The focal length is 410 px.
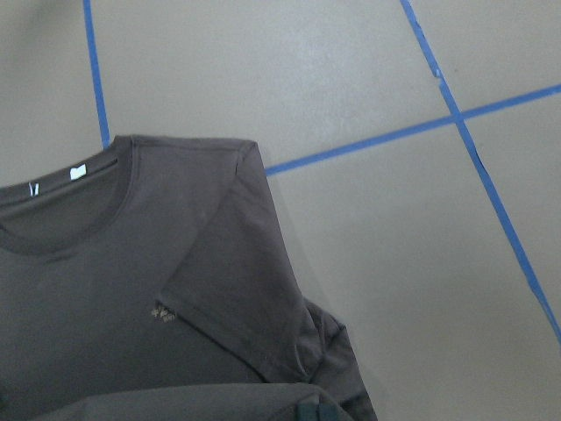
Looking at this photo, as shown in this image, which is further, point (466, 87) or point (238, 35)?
point (238, 35)

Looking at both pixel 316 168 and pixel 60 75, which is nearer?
pixel 316 168

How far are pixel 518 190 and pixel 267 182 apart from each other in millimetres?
263

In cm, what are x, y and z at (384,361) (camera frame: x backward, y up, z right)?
(-38.2, -14.4, 9.7)

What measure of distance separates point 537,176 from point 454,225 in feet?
0.343

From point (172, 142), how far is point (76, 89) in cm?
15.2

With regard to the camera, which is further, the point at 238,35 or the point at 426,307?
the point at 238,35

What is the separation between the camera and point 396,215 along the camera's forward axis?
0.425 metres

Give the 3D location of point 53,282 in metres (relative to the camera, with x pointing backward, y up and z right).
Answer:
(-0.431, -0.078, -0.242)

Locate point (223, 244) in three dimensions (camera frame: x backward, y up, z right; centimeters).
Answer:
(-43.0, -3.7, -6.2)

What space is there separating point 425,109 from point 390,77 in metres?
0.056

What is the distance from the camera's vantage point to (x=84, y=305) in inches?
16.58

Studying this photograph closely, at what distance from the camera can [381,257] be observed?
413 mm

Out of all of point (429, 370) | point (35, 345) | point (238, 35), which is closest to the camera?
point (429, 370)

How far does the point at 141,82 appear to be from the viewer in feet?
1.642

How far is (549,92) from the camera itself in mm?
452

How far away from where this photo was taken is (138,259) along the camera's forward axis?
1.417ft

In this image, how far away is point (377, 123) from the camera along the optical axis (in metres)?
0.458

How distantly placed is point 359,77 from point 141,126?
265 mm

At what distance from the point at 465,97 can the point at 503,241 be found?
6.59 inches

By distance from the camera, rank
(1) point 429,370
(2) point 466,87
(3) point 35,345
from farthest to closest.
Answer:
(2) point 466,87 > (3) point 35,345 > (1) point 429,370

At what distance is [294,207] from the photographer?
435 mm

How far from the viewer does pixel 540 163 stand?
1.404 feet
